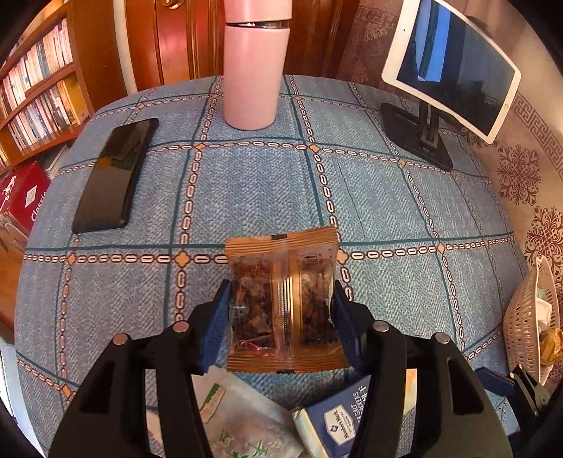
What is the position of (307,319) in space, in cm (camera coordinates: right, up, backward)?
(1.4, -4.5, -10.3)

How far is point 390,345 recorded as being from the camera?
0.205ft

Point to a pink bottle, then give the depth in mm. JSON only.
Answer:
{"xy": [253, 67], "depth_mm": 165}

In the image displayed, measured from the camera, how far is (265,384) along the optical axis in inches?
4.64

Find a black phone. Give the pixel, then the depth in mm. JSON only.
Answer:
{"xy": [114, 176], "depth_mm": 174}

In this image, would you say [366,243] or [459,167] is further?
[459,167]

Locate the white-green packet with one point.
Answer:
(243, 423)

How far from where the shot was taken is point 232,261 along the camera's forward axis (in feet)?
0.39

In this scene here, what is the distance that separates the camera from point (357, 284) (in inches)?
6.29

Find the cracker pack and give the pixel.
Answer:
(340,419)

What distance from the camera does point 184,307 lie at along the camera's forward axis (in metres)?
0.14

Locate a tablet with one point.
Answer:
[454, 60]

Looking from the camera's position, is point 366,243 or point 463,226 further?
point 463,226

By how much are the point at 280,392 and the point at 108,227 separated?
0.20 m

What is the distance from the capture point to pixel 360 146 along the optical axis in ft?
0.81

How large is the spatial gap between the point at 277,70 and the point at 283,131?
0.248 feet

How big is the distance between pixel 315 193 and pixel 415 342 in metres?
0.15

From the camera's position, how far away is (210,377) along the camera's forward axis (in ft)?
0.37

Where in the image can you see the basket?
(528, 317)

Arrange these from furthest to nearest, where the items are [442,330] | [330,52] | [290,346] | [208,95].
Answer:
1. [330,52]
2. [208,95]
3. [442,330]
4. [290,346]

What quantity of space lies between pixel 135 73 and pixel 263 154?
0.85 m

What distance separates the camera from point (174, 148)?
206 millimetres

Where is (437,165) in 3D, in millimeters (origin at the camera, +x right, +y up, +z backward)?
(245, 103, -259)
